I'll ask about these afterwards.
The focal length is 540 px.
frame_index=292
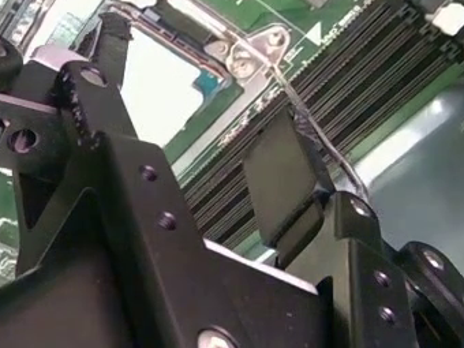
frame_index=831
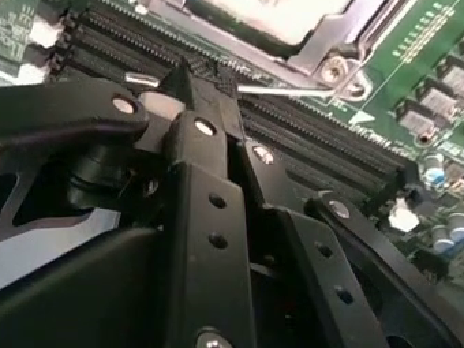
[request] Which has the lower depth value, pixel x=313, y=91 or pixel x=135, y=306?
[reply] pixel x=135, y=306
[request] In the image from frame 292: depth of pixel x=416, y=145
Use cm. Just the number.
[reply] 20.8
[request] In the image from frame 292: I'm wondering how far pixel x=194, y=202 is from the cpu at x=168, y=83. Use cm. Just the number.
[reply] 6.2
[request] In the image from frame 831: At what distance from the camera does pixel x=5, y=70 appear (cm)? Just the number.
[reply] 20.8
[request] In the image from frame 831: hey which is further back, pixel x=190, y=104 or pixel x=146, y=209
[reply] pixel x=190, y=104
